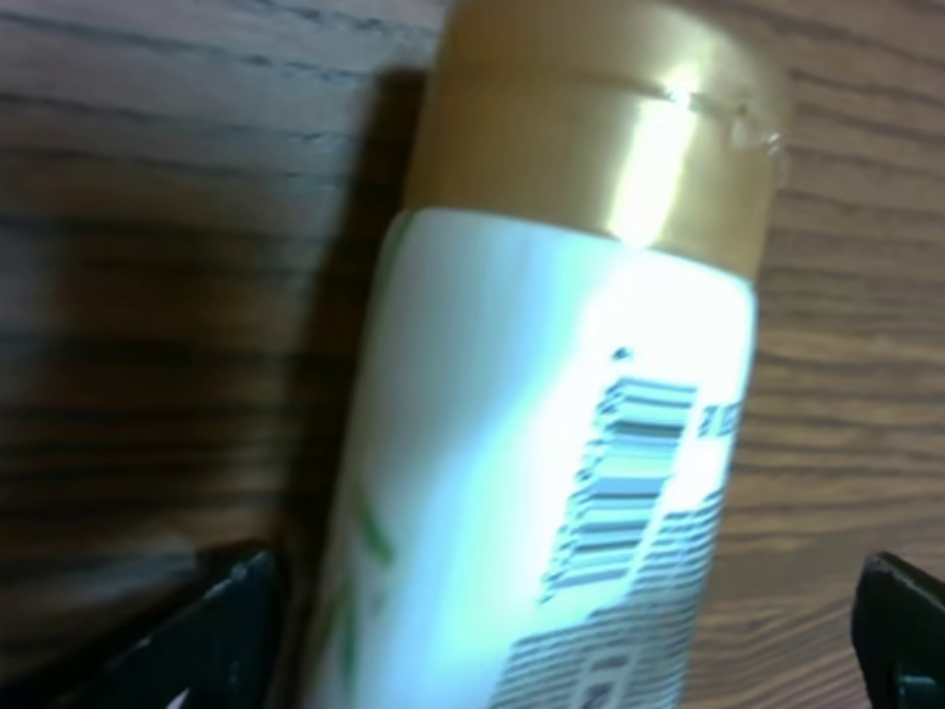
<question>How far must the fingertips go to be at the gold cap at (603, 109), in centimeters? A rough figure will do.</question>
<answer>7cm</answer>
